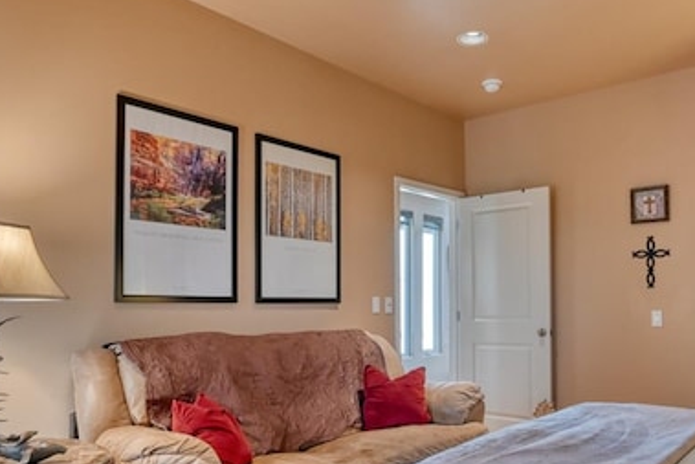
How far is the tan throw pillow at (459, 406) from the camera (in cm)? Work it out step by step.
Endpoints: (427, 403), (484, 403)
Physical span ≈ 31.9 cm
Span in the image = 484 - 427 = 57 px
Focal length ≈ 580 px
Distance from the camera = focal length * physical span / span in the image = 580 * 31.9 / 57 = 324.6 cm
